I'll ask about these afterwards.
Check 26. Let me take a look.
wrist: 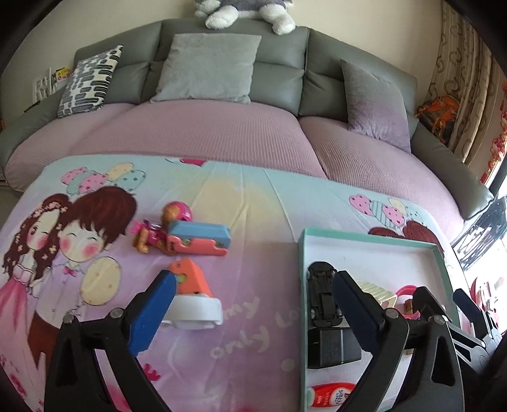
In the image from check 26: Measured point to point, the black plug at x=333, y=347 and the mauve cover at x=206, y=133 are 49 centimeters apart.
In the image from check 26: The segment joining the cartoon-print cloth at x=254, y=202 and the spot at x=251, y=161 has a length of 15 centimeters.
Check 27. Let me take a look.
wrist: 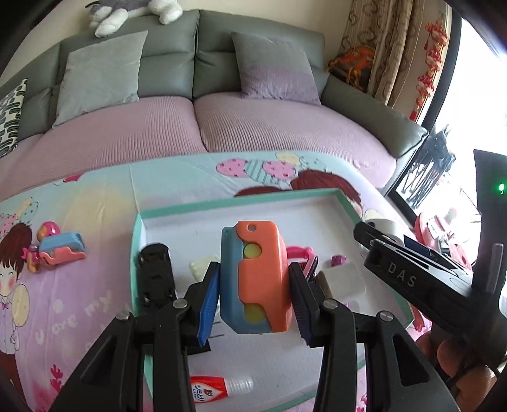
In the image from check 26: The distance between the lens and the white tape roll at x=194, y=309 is 13 centimeters.
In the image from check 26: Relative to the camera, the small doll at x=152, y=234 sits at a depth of 20 centimeters.
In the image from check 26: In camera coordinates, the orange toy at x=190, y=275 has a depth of 18 centimeters.
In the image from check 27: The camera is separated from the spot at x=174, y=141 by 40 centimeters.
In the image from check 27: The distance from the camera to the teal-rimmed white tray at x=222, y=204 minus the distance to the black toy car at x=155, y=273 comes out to 7 centimeters.
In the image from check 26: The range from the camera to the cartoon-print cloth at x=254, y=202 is 29 centimeters.
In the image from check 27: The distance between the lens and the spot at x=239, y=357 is 15 centimeters.
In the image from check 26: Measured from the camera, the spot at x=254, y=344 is 16 centimeters away.
